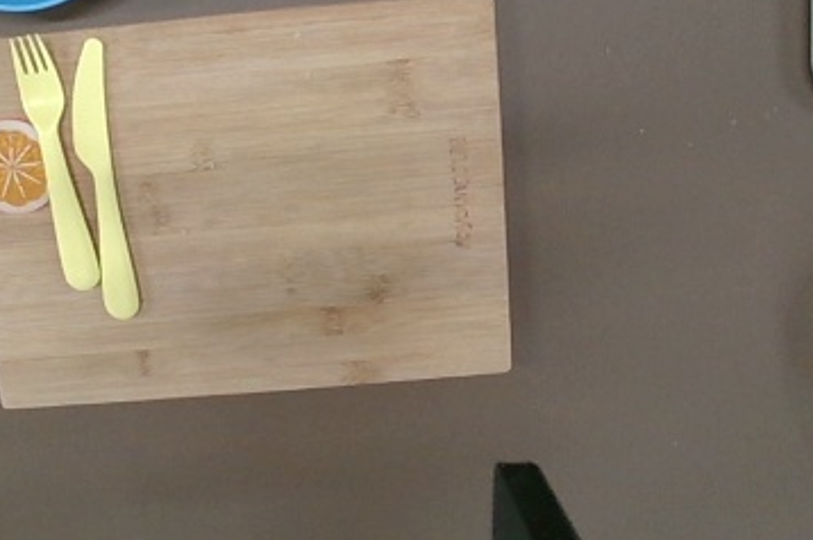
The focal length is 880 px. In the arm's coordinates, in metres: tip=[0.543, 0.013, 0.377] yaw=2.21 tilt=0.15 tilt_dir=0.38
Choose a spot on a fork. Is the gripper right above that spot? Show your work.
Fork: at (39, 82)
Going straight down, the gripper lands at: (298, 110)
Error right in the image ~ -0.152 m
Error up in the image ~ 0.020 m
Image right, in the arm's axes = (cos(yaw), sin(yaw)) = (cos(2.21), sin(2.21)) = (-0.597, 0.803)
Image up, in the arm's axes = (-sin(yaw), cos(yaw)) = (-0.803, -0.597)
Move = error right * image right + error up * image up = -0.152 * (-0.597, 0.803) + 0.020 * (-0.803, -0.597) = (0.075, -0.134) m
New position = tip + move = (0.543, 0.013) + (0.075, -0.134) = (0.618, -0.121) m
Distance to move = sqrt(0.075**2 + (-0.134)**2) = 0.154 m
Lined up (within 0.02 m)? 0.154 >= 0.02, so no
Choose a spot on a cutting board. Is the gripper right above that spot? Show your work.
Cutting board: at (307, 153)
Going straight down, the gripper lands at: (298, 110)
Error right in the image ~ 0.005 m
Error up in the image ~ -0.026 m
Image right, in the arm's axes = (cos(yaw), sin(yaw)) = (cos(2.21), sin(2.21)) = (-0.597, 0.803)
Image up, in the arm's axes = (-sin(yaw), cos(yaw)) = (-0.803, -0.597)
Move = error right * image right + error up * image up = 0.005 * (-0.597, 0.803) + (-0.026) * (-0.803, -0.597) = (0.018, 0.020) m
New position = tip + move = (0.543, 0.013) + (0.018, 0.020) = (0.561, 0.033) m
Distance to move = sqrt(0.018**2 + 0.020**2) = 0.027 m
Lined up (within 0.02 m)? 0.027 >= 0.02, so no
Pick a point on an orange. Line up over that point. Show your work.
Orange: at (3, 162)
Going straight down, the gripper lands at: (298, 110)
Error right in the image ~ -0.179 m
Error up in the image ~ -0.029 m
Image right, in the arm's axes = (cos(yaw), sin(yaw)) = (cos(2.21), sin(2.21)) = (-0.597, 0.803)
Image up, in the arm's axes = (-sin(yaw), cos(yaw)) = (-0.803, -0.597)
Move = error right * image right + error up * image up = -0.179 * (-0.597, 0.803) + (-0.029) * (-0.803, -0.597) = (0.130, -0.126) m
New position = tip + move = (0.543, 0.013) + (0.130, -0.126) = (0.673, -0.113) m
Distance to move = sqrt(0.130**2 + (-0.126)**2) = 0.181 m
Lined up to begin with (within 0.02 m)? 0.181 >= 0.02, so no
